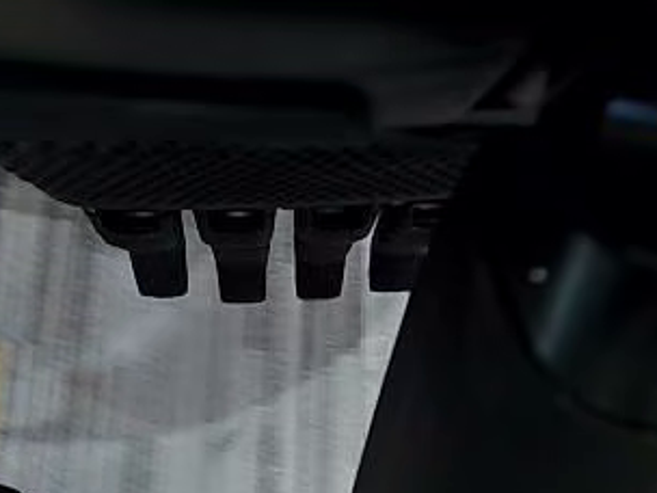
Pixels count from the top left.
The spot at (487,334): less than 3 inches from camera? Yes or no? -> Yes.
Please tell me the depth of the spot at (63,342) as seen from the camera. -> That's 24.8 inches.
Tell me how far into the scene the spot at (102,414) sits, measured from the camera. -> Somewhere near 24.0 inches.
Calculate the distance from the spot at (245,117) to the spot at (132,167). -> About 0.9 inches.
